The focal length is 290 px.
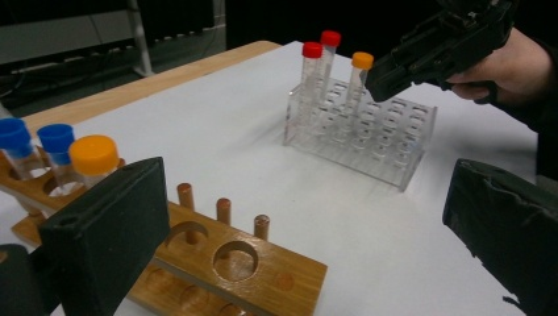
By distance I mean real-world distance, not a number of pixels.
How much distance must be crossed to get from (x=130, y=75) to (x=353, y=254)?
6.432 ft

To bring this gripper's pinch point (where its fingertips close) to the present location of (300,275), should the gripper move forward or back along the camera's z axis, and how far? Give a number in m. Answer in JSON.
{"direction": "forward", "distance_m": 0.030}

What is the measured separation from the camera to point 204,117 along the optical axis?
0.401 metres

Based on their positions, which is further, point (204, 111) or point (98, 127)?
point (204, 111)

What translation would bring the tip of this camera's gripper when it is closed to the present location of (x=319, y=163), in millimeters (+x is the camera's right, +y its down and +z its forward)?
(39, -1, 231)

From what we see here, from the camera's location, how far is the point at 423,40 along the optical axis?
0.304 metres

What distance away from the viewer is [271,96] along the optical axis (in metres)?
0.464

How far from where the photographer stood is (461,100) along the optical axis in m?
0.511

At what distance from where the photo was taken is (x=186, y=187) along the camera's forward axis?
0.649 feet

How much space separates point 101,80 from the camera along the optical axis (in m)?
1.735

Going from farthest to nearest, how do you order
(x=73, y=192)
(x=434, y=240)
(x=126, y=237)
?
(x=434, y=240), (x=73, y=192), (x=126, y=237)

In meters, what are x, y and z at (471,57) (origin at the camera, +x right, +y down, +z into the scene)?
(0.176, -0.092, 0.258)

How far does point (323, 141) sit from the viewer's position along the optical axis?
341mm

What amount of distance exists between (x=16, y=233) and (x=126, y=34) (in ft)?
5.730

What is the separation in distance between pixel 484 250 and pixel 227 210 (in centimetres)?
14.8

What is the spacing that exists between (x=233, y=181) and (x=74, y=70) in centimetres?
203.3

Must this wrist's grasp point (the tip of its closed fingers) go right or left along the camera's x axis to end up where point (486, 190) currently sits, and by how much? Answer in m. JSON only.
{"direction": "right", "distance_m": 0.042}

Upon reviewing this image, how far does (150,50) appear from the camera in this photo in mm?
2160

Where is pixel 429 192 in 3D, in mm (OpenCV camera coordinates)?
(170, 39, 321)

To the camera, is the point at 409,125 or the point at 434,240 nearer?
the point at 434,240

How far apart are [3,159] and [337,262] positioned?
25.4cm

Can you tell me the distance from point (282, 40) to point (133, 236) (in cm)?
145.0

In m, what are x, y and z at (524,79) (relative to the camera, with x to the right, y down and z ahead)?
(0.251, -0.081, 0.291)

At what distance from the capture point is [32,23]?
1.298 meters

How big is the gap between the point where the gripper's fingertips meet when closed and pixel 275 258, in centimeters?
5.8

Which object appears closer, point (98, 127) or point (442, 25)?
point (442, 25)

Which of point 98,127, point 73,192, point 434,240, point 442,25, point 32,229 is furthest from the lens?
point 98,127
